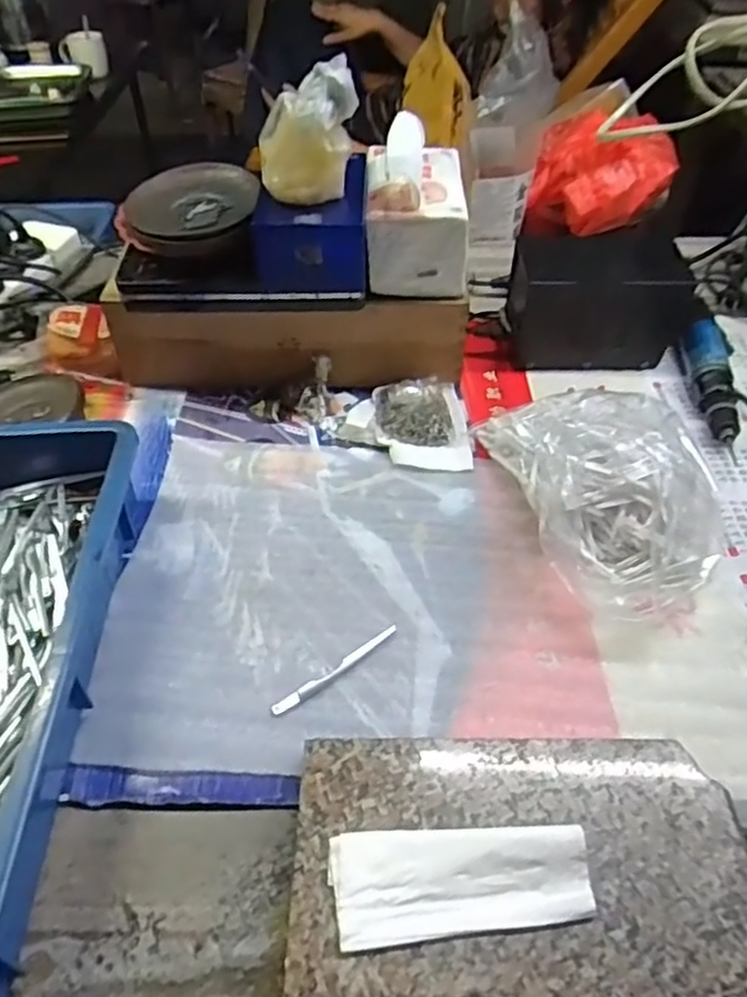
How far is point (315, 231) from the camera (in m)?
0.582
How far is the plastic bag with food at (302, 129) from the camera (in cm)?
55.0
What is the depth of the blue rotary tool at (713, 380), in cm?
67.5
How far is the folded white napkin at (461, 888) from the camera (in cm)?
36.0
